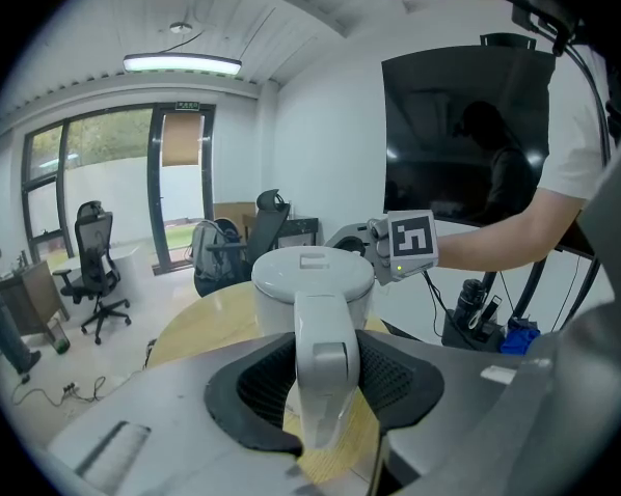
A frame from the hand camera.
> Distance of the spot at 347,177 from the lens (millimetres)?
~1179 millimetres
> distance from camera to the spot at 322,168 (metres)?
~1.360 metres
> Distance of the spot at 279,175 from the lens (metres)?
~1.907 metres
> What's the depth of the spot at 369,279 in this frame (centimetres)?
~13.0 centimetres
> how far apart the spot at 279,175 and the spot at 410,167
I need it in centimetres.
~174.7 centimetres
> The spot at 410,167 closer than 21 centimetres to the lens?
no
